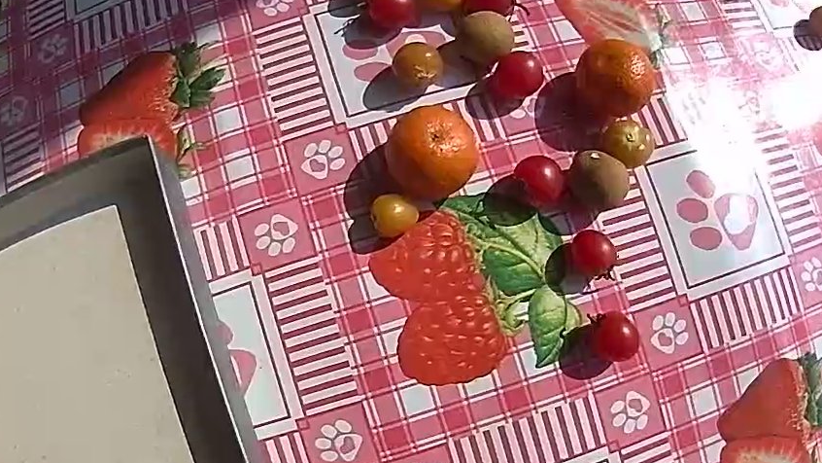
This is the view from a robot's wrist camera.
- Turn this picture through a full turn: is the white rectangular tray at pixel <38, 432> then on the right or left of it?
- left
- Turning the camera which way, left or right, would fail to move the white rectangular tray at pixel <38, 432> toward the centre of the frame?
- right
